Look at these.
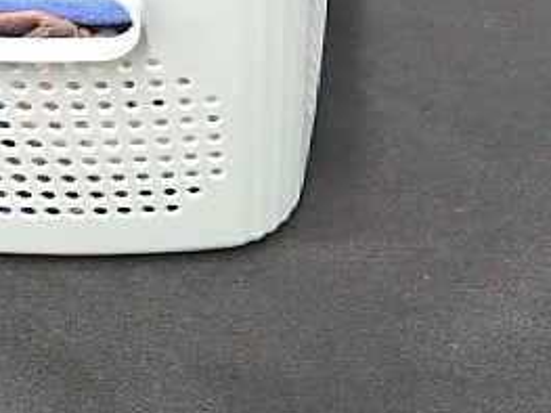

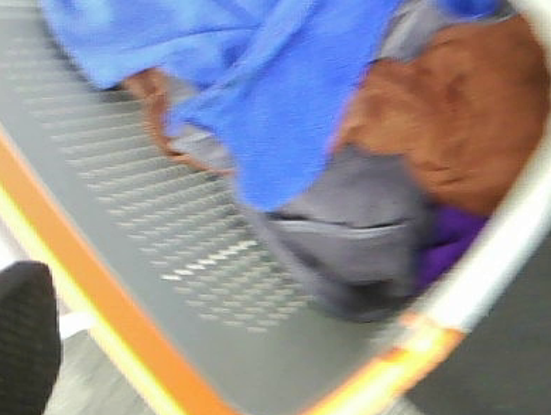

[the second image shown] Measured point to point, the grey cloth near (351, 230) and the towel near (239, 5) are 151 mm apart.
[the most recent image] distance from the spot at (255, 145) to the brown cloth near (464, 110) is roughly 130 mm
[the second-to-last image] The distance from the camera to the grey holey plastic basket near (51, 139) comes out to 410 mm.
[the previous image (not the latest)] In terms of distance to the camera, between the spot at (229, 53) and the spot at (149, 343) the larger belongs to the spot at (149, 343).
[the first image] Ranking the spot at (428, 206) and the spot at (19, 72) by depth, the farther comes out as the spot at (428, 206).
